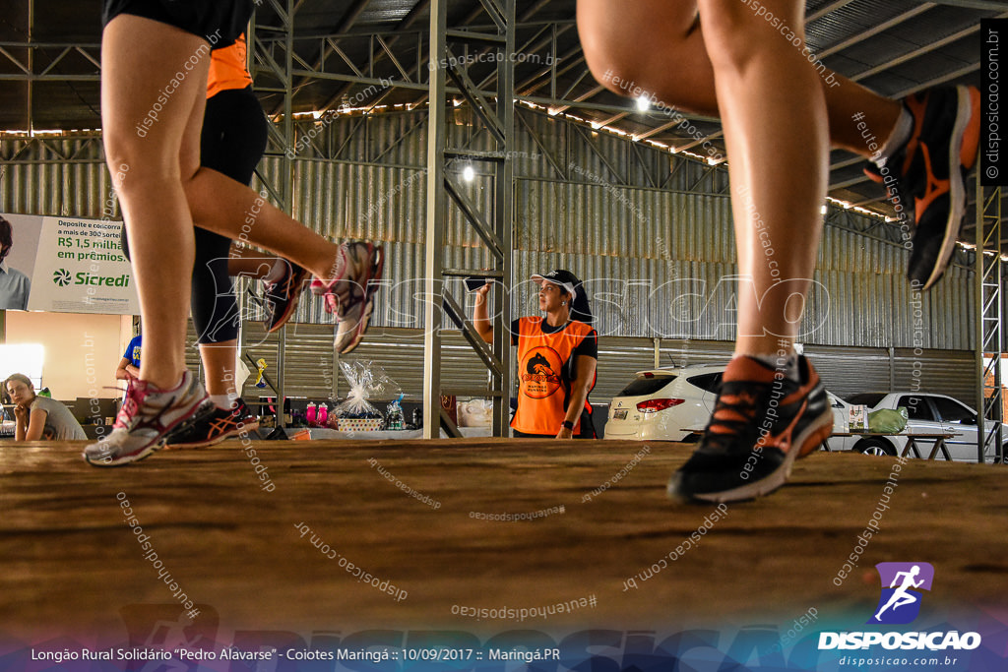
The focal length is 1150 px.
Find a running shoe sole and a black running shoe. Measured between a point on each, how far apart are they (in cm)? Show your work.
Running shoe sole: at (957, 173), depth ≈ 140.5 cm
Black running shoe: at (933, 174), depth ≈ 141.2 cm
Difference across the image ≈ 2.6 cm
Depth difference = 141.2 − 140.5 = 0.7 cm
Straight-line distance = √(difference across the image² + depth difference²) = √(2.6² + 0.7²) = 2.7 cm
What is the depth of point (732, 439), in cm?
126.8
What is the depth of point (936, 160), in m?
1.41
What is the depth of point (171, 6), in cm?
181.1
